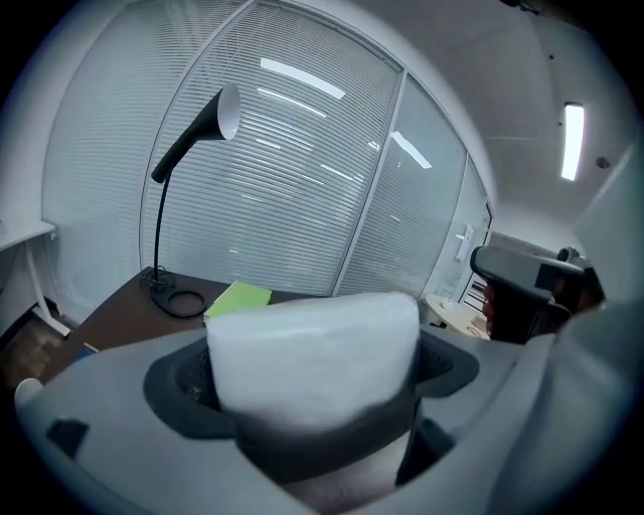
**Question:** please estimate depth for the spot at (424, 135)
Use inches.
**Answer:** 29.8 inches

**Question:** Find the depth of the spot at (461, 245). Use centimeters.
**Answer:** 144.6 centimeters

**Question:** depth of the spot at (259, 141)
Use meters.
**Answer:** 0.500 meters

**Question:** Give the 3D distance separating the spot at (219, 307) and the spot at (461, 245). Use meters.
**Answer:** 2.260 meters

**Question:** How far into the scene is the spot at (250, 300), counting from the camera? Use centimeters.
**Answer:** 49.1 centimeters

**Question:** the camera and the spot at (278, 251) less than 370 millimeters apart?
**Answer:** No

